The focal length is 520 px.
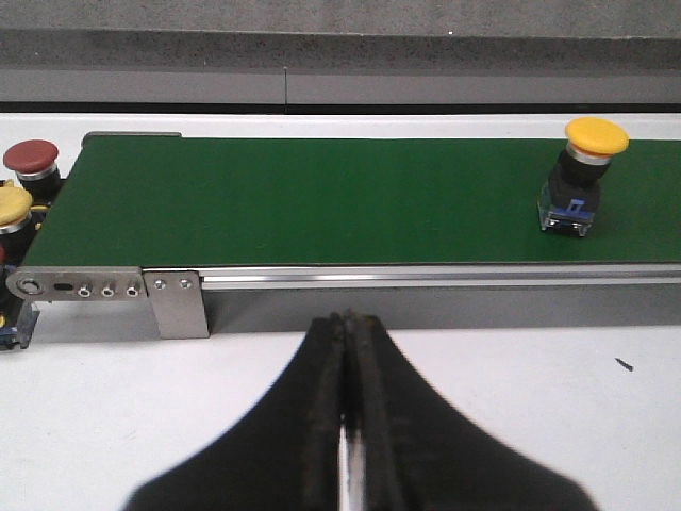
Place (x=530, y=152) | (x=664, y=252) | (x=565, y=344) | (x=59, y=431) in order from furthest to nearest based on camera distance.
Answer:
1. (x=530, y=152)
2. (x=565, y=344)
3. (x=664, y=252)
4. (x=59, y=431)

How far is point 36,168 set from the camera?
0.396m

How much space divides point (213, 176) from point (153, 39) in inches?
8.76

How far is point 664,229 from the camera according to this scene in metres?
0.380

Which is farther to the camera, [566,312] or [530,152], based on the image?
[530,152]

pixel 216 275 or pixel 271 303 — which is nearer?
pixel 216 275

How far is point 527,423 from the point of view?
1.114 ft

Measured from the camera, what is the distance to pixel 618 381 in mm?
366

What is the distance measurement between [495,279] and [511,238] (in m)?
0.033

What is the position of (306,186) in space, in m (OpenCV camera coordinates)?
(-0.026, -0.035, 0.399)

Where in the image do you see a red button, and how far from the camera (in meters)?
[31,162], 0.396 meters

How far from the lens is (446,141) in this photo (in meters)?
0.455

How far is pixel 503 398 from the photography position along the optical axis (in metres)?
0.352

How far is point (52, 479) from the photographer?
0.981ft

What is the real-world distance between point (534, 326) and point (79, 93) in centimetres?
52.2

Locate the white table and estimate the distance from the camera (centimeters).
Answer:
(532, 427), 33.8 centimeters

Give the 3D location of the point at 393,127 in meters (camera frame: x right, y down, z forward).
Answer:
(0.060, -0.120, 0.599)

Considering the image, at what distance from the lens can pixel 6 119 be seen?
22.32 inches

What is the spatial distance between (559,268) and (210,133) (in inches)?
15.16
